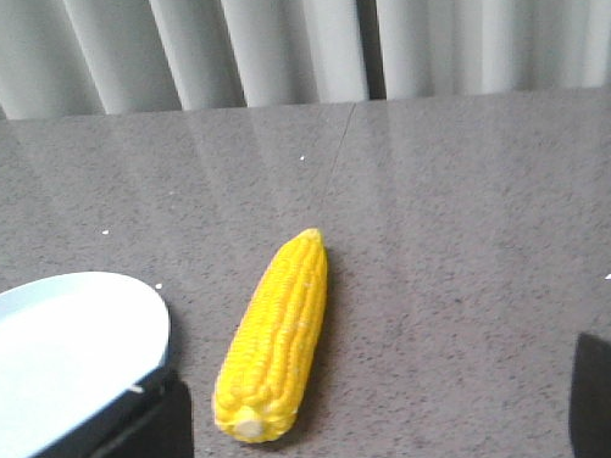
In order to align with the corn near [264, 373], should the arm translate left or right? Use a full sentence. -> The lateral correction needed for the corn near [264, 373] is to the left.
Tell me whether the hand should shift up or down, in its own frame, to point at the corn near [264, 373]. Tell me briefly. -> Move down.
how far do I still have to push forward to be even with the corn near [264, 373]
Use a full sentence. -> Moving straight along its axis, the tool tip reaches the level of the corn near [264, 373] after 17.8 cm.
